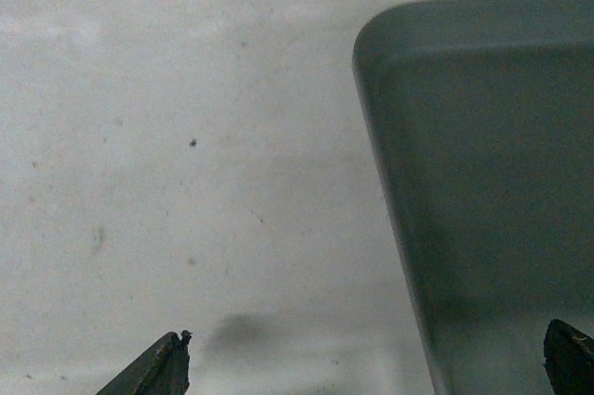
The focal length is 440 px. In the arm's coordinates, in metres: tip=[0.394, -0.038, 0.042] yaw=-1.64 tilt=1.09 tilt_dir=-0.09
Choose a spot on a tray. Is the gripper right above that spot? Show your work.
Tray: pixel (533, 168)
Going straight down, the gripper lands at: (355, 358)
Gap right in the picture ≈ 0.063 m
Gap up in the picture ≈ 0.062 m
Picture right, in the arm's axes = (cos(yaw), sin(yaw)) = (cos(-1.64), sin(-1.64)) = (-0.069, -0.998)
Picture up, in the arm's axes = (-sin(yaw), cos(yaw)) = (0.998, -0.069)
Move = gap right · picture right + gap up · picture up = 0.063 · (-0.069, -0.998) + 0.062 · (0.998, -0.069) = (0.058, -0.067) m
New position = tip + move = (0.394, -0.038) + (0.058, -0.067) = (0.452, -0.105) m
Length of the move = √(0.058² + (-0.067)²) = 0.089 m
Lined up (within 0.02 m)? 0.089 ≥ 0.02, so no
